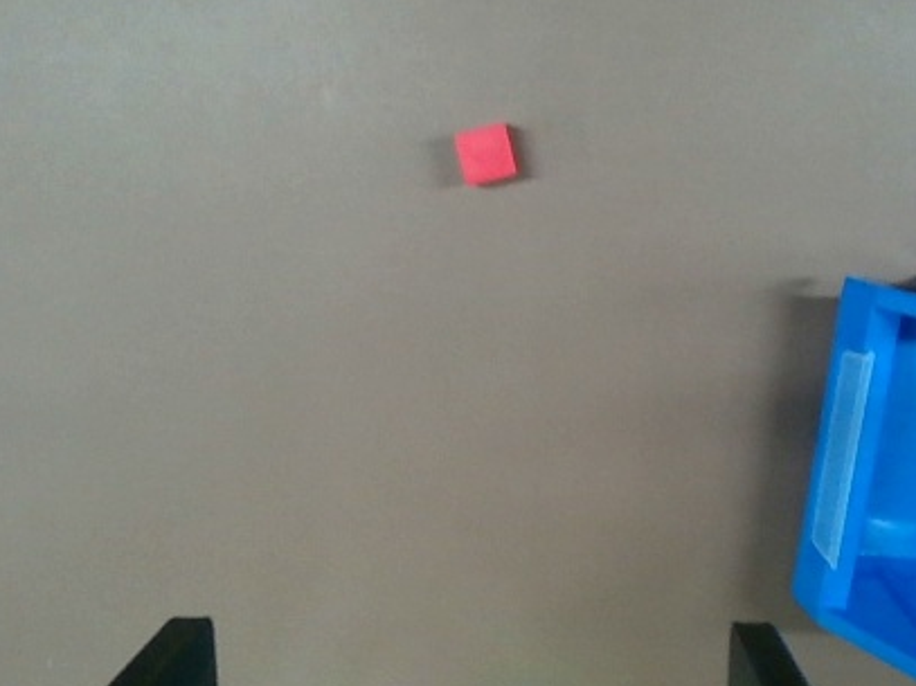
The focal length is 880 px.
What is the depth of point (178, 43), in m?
0.601
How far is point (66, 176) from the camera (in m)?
0.622
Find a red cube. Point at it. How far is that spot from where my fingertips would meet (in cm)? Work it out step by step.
Where the fingertips would meet: at (474, 679), depth ≈ 16.4 cm
Red cube: at (485, 149), depth ≈ 58.1 cm
Forward = object depth - fingertip depth = 58.1 - 16.4 = 41.7 cm
Right of the fingertips ≈ -1.9 cm
Down from the fingertips ≈ -19.5 cm
Distance = √(forward² + right² + down²) = √(41.7² + (-1.9)² + (-19.5)²) = 46.1 cm
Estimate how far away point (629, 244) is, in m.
0.628
